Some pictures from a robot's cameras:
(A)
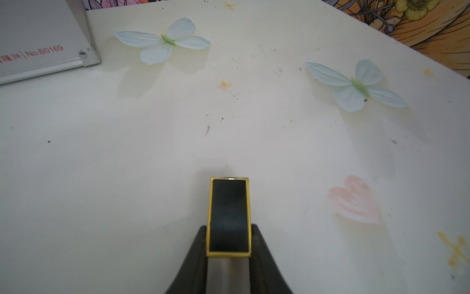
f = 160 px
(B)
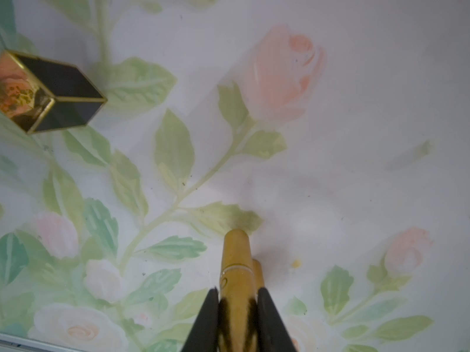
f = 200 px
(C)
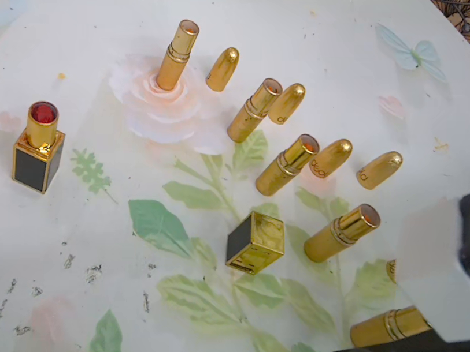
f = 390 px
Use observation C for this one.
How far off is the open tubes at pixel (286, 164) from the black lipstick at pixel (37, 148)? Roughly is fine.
18 cm.
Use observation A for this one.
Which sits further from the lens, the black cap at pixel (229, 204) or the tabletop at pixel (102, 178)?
The tabletop.
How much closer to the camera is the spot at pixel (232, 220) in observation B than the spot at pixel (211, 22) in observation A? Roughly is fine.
11 cm.
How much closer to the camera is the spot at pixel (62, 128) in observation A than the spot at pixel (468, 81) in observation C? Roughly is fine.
49 cm.
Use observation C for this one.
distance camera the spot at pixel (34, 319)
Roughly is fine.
20 cm.
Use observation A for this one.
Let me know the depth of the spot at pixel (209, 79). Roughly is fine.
18 cm.
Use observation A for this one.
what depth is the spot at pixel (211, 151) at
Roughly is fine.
13 cm.
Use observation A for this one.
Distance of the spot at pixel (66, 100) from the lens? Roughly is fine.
15 cm.
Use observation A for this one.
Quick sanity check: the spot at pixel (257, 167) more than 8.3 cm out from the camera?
Yes.
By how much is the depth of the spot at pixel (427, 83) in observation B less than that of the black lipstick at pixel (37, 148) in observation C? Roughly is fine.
9 cm.
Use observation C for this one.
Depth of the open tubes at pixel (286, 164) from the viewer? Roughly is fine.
30 cm.
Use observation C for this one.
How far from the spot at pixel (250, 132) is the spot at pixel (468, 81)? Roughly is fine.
43 cm.
